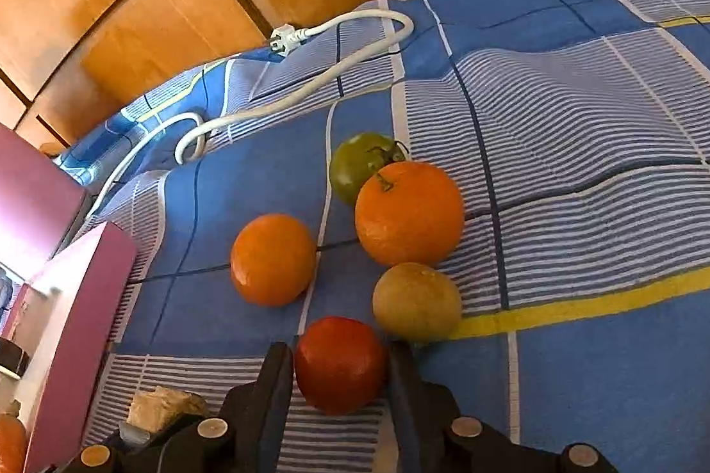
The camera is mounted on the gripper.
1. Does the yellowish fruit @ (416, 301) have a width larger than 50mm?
No.
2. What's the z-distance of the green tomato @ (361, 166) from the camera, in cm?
15.6cm.
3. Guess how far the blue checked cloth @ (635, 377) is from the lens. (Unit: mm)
81mm.
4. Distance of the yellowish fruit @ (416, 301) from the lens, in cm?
11.4cm.
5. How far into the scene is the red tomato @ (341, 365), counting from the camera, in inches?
4.3in.
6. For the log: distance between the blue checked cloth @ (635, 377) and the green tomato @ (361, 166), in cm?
12.5cm.
